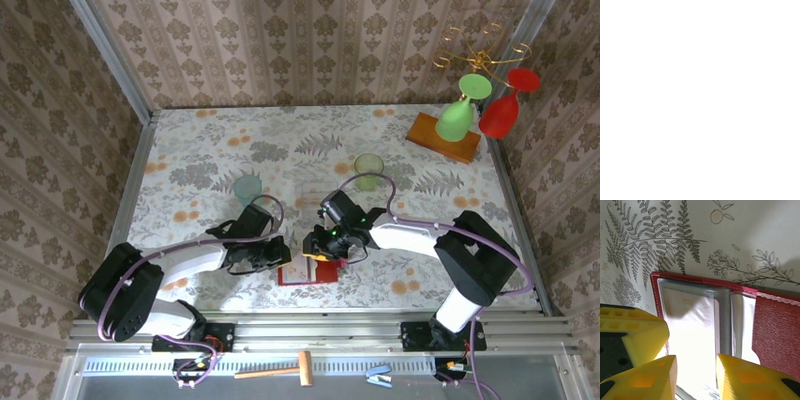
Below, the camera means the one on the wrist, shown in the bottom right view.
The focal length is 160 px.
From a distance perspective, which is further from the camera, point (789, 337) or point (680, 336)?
point (680, 336)

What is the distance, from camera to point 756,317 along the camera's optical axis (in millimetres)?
101

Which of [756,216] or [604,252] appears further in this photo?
[604,252]

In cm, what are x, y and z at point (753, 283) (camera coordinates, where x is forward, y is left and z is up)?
(9.8, -3.2, 1.0)

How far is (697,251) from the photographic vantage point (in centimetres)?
11.5

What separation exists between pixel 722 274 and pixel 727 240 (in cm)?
2.2

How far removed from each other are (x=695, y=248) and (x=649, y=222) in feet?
0.173

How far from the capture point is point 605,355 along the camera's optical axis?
101 millimetres

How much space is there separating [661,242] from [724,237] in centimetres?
6.1

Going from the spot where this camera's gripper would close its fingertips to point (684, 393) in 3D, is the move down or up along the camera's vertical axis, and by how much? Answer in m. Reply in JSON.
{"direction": "down", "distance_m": 0.091}

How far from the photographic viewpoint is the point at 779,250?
83mm

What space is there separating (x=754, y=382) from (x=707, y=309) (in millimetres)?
59

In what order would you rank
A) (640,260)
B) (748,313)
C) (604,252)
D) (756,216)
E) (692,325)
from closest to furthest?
(756,216), (748,313), (692,325), (640,260), (604,252)

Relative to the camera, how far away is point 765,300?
94 millimetres

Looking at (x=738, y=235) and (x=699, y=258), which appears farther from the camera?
(x=699, y=258)

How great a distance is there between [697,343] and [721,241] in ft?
0.275

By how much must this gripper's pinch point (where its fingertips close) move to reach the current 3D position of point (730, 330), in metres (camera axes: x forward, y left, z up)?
(0.021, -0.023, 0.014)

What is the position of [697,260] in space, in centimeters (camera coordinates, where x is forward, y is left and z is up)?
(11.8, 0.2, 2.9)

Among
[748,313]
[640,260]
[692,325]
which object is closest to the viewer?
[748,313]

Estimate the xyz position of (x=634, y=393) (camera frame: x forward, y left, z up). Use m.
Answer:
(0.057, 0.023, -0.034)

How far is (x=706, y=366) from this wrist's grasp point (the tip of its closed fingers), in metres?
0.062

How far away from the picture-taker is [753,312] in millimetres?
101

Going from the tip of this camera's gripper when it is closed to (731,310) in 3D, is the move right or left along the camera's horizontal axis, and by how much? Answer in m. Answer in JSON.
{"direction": "right", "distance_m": 0.023}

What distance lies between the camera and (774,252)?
3.33 inches

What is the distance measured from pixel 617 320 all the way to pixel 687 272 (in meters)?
0.064

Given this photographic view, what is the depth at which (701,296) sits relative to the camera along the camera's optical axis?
11.3 cm

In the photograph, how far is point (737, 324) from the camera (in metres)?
0.111
